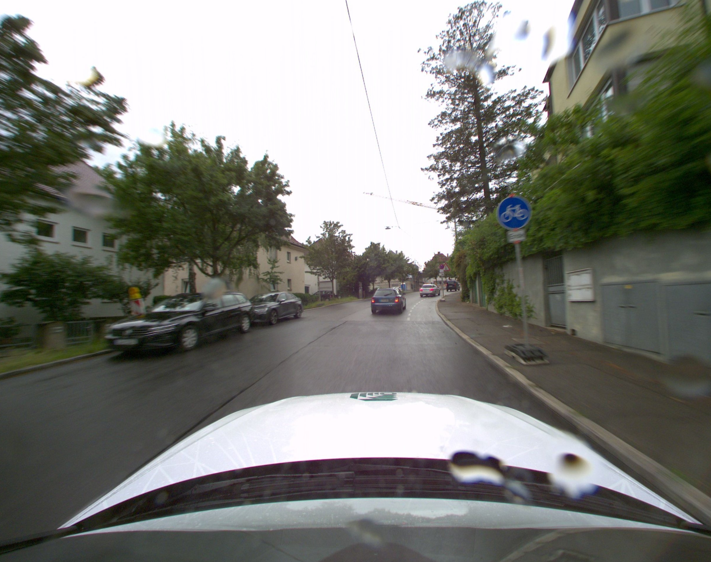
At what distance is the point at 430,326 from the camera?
10.2m

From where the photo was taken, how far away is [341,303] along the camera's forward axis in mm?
26758

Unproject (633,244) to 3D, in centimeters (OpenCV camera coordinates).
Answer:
(505, -66, 492)

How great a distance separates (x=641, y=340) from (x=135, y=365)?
395 inches

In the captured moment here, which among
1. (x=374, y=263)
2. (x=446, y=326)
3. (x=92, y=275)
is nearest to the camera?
(x=446, y=326)

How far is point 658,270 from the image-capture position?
441 centimetres

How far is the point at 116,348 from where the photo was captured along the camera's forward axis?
6.74 metres

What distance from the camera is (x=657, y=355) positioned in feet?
14.6

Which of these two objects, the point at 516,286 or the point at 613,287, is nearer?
the point at 613,287

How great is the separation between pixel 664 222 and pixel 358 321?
9655mm

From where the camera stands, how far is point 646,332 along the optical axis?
183 inches

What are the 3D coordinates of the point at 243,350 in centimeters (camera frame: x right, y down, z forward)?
(-272, 168, 710)

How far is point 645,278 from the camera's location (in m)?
4.65

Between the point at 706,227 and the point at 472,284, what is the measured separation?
1662 cm

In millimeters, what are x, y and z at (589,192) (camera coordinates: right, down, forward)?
(4303, -1605, 5023)

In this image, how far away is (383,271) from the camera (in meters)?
39.4

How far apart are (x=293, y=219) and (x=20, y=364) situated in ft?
32.4

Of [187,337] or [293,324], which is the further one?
[293,324]

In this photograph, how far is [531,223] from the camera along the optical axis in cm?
813

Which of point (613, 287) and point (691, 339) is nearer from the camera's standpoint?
point (691, 339)

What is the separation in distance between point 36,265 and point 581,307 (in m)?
19.7

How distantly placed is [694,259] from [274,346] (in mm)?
8150

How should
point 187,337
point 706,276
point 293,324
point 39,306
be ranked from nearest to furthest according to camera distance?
point 706,276, point 187,337, point 293,324, point 39,306
